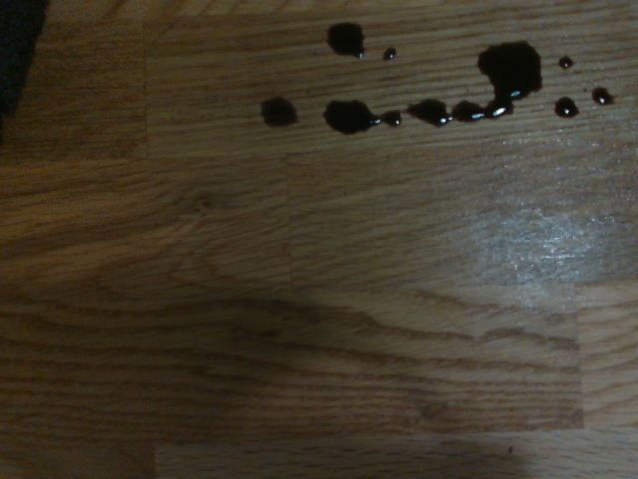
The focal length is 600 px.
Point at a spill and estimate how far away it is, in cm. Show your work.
Pixel: (510, 70)
Edge pixels: (498, 45), (529, 92)
Span in the image = √((529 - 498)² + (92 - 45)²) = 56 px
Real span ≈ 2.0 cm
Depth = focal length · real span / span in the image = 600 · 2.0 / 56 = 21.4 cm
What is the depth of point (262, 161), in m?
0.207
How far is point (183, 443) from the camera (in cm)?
20.3
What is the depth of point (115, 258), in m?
0.206
